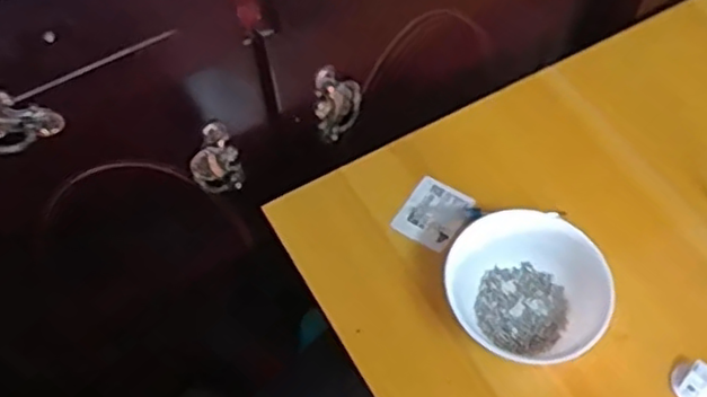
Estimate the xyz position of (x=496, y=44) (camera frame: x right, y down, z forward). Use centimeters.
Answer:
(12.9, -13.9, 67.6)

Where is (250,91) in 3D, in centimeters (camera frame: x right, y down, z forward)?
(-7.6, -7.9, 55.8)

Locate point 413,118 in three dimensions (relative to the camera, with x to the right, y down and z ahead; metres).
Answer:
(0.055, -0.072, 0.682)

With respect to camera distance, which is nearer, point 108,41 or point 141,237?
point 108,41

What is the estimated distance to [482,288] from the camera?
55.0 centimetres

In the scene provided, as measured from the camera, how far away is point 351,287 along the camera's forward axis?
0.56 meters

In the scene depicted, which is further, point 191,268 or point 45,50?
point 191,268

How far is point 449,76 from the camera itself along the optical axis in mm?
674

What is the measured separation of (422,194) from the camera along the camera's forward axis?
1.982 feet

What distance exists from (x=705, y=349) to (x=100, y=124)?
452 mm

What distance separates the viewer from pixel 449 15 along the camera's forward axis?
0.63m

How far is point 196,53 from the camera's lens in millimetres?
491

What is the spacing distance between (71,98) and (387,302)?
26.2 cm

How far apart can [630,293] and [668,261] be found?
0.04 meters

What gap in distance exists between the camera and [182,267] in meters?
0.64

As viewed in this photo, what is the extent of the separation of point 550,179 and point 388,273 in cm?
16.7

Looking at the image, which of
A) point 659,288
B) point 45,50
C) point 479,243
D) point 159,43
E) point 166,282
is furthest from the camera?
point 166,282

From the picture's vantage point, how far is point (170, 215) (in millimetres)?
586

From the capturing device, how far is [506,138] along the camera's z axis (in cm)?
63.7

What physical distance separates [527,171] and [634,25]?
7.63 inches

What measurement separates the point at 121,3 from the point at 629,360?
409 mm

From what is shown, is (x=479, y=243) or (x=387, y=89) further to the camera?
(x=387, y=89)

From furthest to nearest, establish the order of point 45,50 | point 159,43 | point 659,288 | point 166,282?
point 166,282 → point 659,288 → point 159,43 → point 45,50
